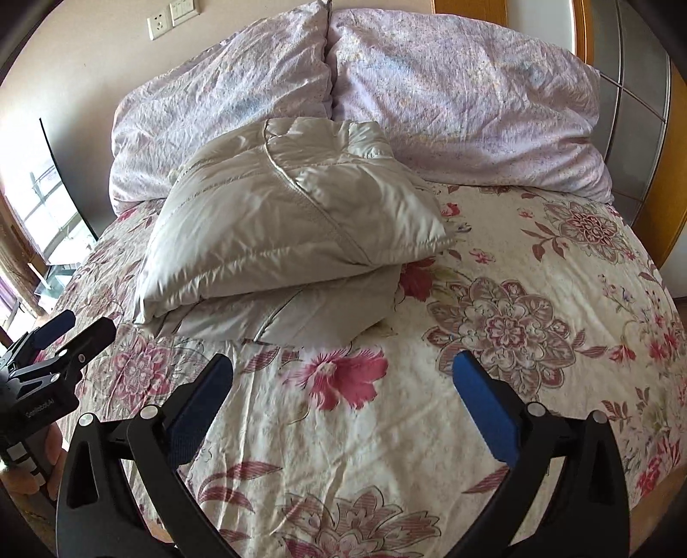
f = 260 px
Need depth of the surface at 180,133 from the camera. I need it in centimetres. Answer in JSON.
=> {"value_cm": 41.3}
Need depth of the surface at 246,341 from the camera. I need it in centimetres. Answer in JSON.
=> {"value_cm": 22.8}
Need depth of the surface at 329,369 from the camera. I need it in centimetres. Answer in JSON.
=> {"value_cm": 20.2}
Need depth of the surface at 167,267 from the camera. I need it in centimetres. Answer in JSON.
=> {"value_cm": 16.6}
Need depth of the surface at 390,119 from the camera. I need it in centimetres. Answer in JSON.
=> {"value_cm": 35.6}
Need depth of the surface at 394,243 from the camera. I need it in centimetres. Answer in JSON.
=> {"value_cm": 19.1}
